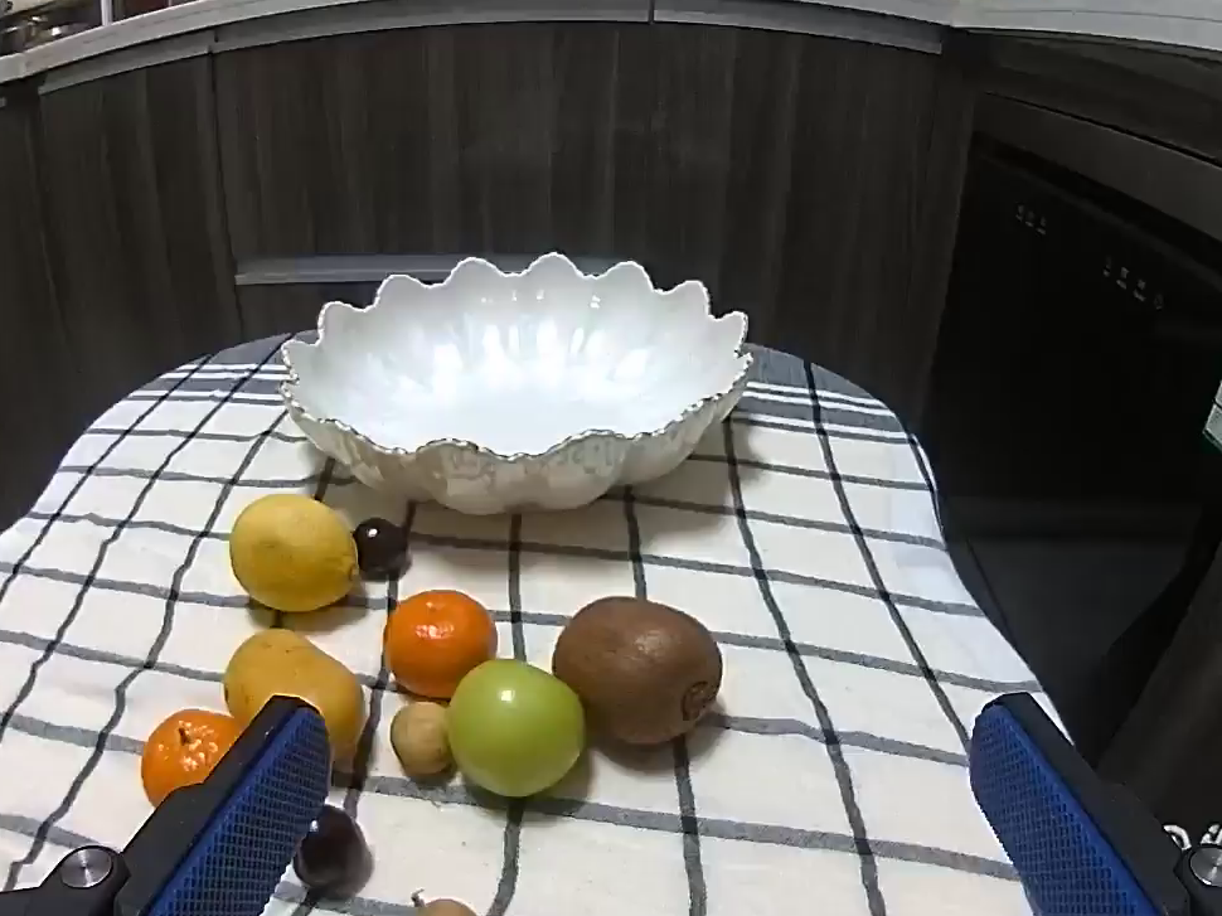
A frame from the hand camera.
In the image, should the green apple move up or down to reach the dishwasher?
Up.
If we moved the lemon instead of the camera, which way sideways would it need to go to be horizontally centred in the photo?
Right.
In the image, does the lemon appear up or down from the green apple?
Up.
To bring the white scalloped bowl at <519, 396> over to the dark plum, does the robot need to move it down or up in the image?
Down.
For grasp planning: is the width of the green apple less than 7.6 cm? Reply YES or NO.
YES.
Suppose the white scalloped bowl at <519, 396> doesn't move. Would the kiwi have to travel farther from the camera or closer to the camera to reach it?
Farther.
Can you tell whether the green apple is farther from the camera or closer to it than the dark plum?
Closer.
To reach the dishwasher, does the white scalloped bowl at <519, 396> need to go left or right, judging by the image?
Right.
